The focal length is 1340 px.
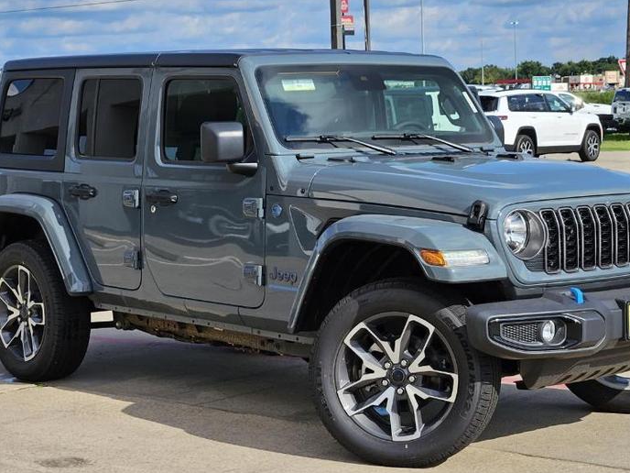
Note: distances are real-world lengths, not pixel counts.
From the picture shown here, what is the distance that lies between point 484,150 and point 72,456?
274 cm

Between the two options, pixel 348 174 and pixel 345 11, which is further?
pixel 345 11

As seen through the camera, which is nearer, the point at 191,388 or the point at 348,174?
the point at 348,174

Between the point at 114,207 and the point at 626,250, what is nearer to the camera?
the point at 626,250

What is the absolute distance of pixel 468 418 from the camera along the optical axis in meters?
5.57

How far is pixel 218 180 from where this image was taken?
6728 millimetres

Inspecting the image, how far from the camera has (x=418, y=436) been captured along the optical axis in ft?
18.8

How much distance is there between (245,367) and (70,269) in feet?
4.72

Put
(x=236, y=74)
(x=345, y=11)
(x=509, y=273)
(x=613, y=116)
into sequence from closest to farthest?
(x=509, y=273) < (x=236, y=74) < (x=345, y=11) < (x=613, y=116)

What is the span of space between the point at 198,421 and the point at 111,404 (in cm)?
69

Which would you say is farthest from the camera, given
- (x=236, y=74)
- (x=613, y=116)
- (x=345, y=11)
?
(x=613, y=116)

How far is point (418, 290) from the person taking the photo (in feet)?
18.8

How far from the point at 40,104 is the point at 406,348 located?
10.8ft

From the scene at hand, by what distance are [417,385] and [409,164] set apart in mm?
1185

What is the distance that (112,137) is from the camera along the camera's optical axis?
24.6 ft

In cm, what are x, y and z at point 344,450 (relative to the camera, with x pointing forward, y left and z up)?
(616, -14, -99)

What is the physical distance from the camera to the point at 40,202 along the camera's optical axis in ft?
25.4

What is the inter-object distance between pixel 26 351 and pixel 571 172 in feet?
11.5

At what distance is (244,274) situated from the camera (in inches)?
260

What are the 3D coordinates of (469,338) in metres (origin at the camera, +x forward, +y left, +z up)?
(5.46, -0.63, -0.42)

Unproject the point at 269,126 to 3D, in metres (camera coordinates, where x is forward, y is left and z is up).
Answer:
(6.57, 0.22, 0.54)

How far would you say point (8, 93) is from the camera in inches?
327

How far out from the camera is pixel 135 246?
7.23 meters
